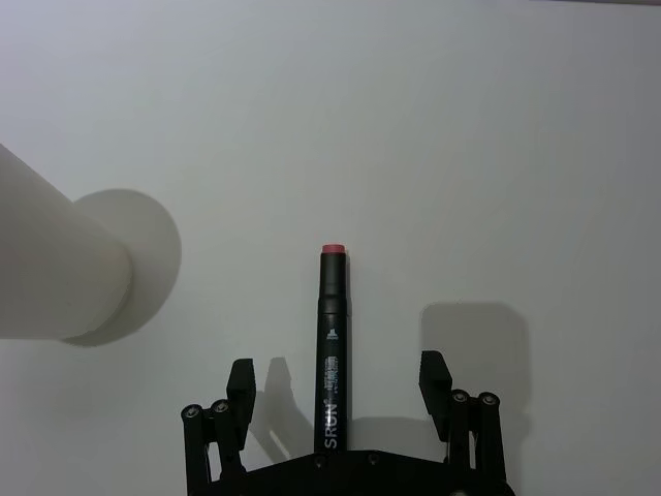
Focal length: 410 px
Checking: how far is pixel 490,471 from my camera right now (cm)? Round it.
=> Approx. 12cm.
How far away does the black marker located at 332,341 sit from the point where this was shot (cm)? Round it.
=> Approx. 19cm.
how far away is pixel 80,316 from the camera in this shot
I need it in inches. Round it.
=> Approx. 8in.
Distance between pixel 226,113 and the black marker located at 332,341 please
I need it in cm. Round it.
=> Approx. 16cm.
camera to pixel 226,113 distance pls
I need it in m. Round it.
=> Approx. 0.26m.
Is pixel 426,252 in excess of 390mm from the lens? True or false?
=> False.
